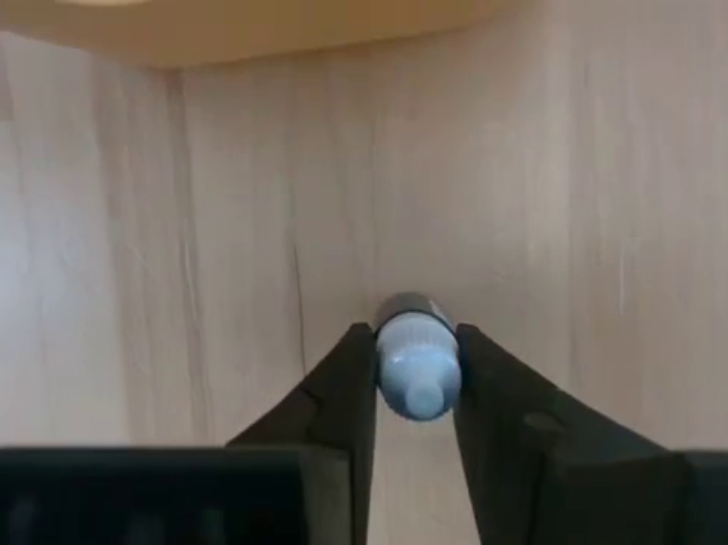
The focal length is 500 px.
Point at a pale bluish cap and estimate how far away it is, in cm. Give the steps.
Pixel: (417, 365)
Opposite edges: (379, 368), (460, 365)
Apparent size = sqrt((460 - 379)^2 + (368 - 365)^2) = 81 px
Physical size ≈ 1.4 cm
Depth = focal length * physical size / apparent size = 500 * 1.4 / 81 = 8.6 cm
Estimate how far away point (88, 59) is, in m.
0.123
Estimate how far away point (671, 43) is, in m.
0.111
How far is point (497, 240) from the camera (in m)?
0.119
